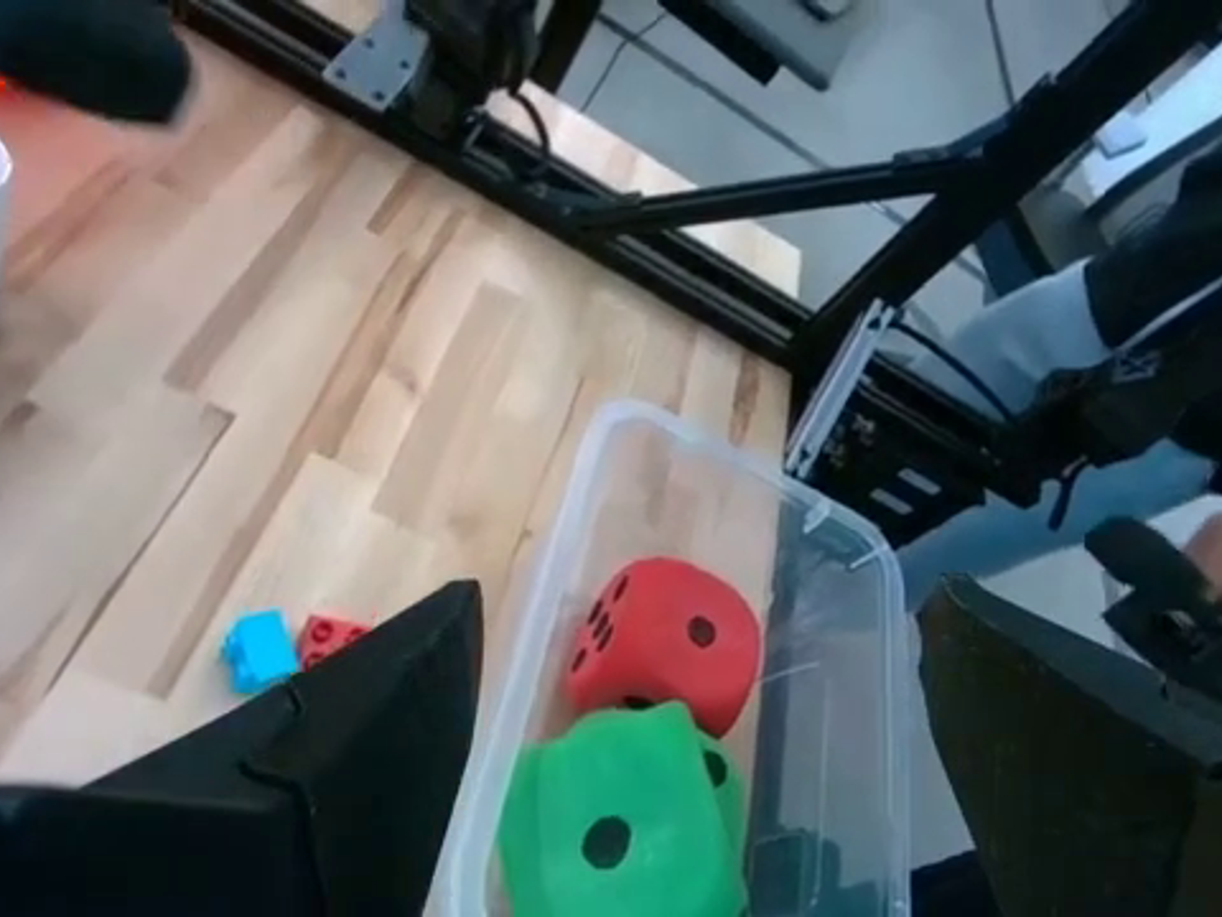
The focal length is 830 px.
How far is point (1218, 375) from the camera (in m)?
0.626
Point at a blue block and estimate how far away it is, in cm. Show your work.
Position in the image: (255, 650)
Endpoints: (227, 661), (292, 640)
Apparent size = sqrt((292 - 227)^2 + (661 - 640)^2) = 68 px
Actual size ≈ 2.9 cm
Depth = focal length * actual size / apparent size = 830 * 2.9 / 68 = 35.4 cm
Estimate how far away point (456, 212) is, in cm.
62.4
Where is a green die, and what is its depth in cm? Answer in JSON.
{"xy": [619, 836], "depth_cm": 29.0}
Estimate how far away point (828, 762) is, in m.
0.426
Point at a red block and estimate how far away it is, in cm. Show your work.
Position in the image: (670, 638)
Endpoints: (581, 627), (759, 658)
Apparent size = sqrt((759 - 581)^2 + (658 - 627)^2) = 181 px
Actual size ≈ 10.0 cm
Depth = focal length * actual size / apparent size = 830 * 10.0 / 181 = 45.9 cm
